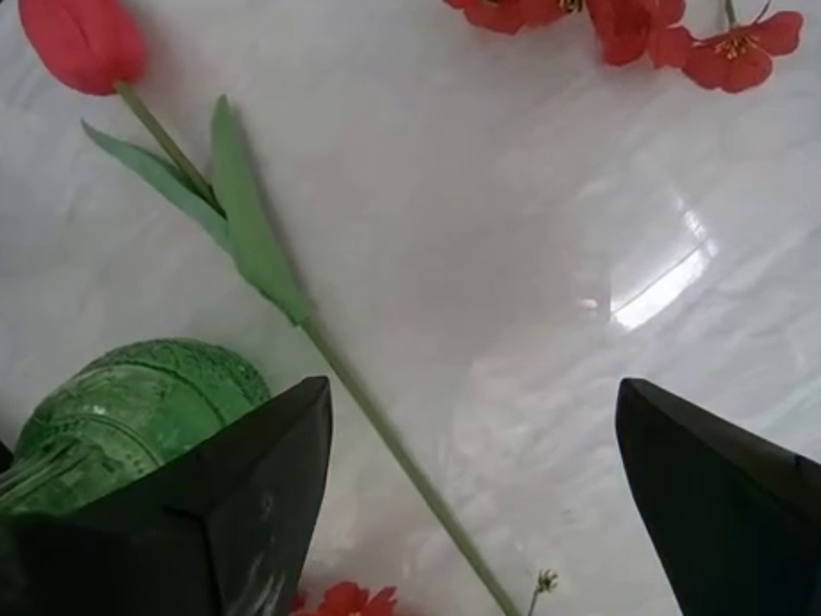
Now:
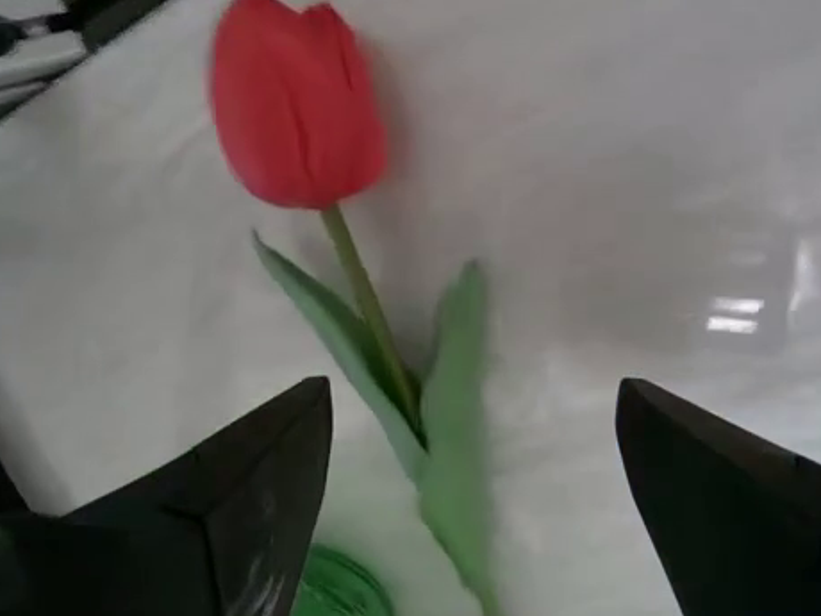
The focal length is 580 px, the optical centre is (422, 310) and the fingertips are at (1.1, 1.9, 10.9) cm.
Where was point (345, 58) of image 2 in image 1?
out of view
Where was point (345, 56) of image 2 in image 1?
out of view
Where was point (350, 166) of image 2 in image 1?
[117, 46]
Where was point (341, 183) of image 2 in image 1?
[115, 54]
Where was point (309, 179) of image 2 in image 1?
[95, 57]
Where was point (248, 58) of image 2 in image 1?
[42, 2]
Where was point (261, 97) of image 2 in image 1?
[54, 22]
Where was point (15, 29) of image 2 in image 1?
out of view
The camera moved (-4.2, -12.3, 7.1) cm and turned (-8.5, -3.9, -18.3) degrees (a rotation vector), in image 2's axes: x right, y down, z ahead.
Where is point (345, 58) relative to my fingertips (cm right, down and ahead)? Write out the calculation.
In image 1: out of view, so can't triangulate
Depth ≈ 12.4 cm
Right of the camera = (x - centre x) · depth / focal length = (345 - 422) · 12.4 / 580 = -1.6 cm
Down from the camera = (y - centre y) · depth / focal length = (58 - 310) · 12.4 / 580 = -5.4 cm
Offset = (right, down, depth) - fingertips = (-1.6, -5.4, 12.4) - (1.1, 1.9, 10.9) = (-2.7, -7.3, 1.5) cm
Would the fingertips close on that exact spot? no
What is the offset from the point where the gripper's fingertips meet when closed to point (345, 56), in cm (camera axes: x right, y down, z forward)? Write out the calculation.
In image 1: out of view, so can't triangulate
Depth ≈ 12.4 cm
Right of the camera = (x - centre x) · depth / focal length = (345 - 422) · 12.4 / 580 = -1.6 cm
Down from the camera = (y - centre y) · depth / focal length = (56 - 310) · 12.4 / 580 = -5.4 cm
Offset = (right, down, depth) - fingertips = (-1.6, -5.4, 12.4) - (1.1, 1.9, 10.9) = (-2.7, -7.3, 1.5) cm
Would the fingertips close on that exact spot? no
